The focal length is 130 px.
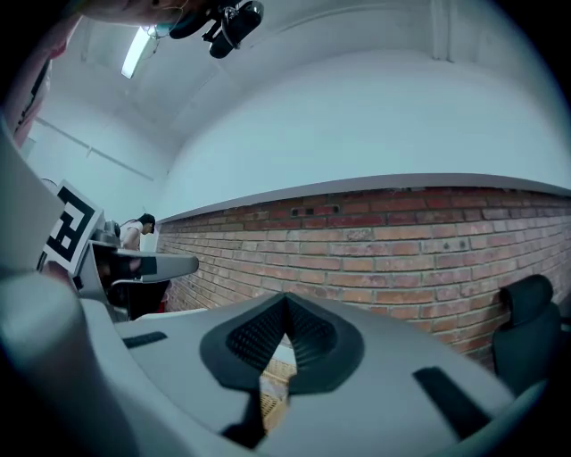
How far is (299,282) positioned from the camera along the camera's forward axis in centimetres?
52.9

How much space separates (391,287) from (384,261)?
0.309 feet

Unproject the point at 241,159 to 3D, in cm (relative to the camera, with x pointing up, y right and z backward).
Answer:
(40.1, -26.8, -74.6)

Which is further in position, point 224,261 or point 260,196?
point 224,261

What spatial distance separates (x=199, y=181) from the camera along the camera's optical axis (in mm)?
959

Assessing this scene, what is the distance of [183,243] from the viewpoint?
43.34 inches

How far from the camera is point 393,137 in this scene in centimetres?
37.0

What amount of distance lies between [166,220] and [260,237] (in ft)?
4.64

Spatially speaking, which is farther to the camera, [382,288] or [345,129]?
[345,129]

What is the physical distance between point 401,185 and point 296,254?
1.615 feet

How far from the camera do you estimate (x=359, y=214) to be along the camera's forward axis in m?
0.49

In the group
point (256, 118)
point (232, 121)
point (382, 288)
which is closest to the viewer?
point (382, 288)

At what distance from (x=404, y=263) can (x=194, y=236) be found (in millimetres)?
1369

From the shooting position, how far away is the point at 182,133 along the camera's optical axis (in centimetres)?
184.3

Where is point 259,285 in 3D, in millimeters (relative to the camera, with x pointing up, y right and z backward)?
(-286, -127, -610)

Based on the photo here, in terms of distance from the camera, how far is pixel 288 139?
1.987 ft

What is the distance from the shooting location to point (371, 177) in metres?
0.39

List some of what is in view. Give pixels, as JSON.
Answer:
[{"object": "strip light", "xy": [138, 52]}]
